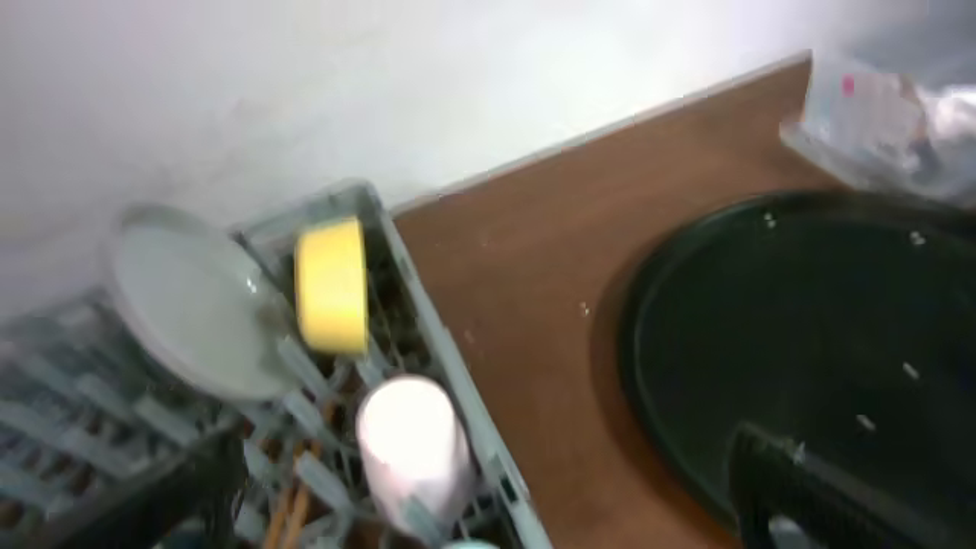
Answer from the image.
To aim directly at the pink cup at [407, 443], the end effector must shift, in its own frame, down.
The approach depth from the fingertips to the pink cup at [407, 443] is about 13.9 cm.
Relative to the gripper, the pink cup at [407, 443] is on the left.
